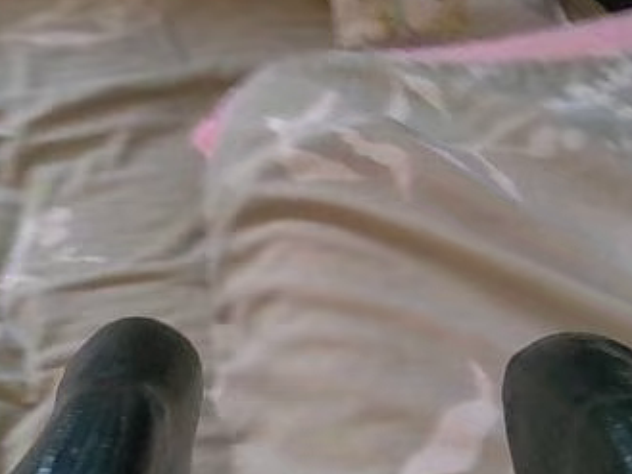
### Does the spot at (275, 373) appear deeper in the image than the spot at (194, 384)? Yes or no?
yes

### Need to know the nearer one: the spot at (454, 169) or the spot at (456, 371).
the spot at (456, 371)

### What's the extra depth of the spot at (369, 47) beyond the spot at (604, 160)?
23.2 centimetres

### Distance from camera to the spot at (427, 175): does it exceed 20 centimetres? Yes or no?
yes

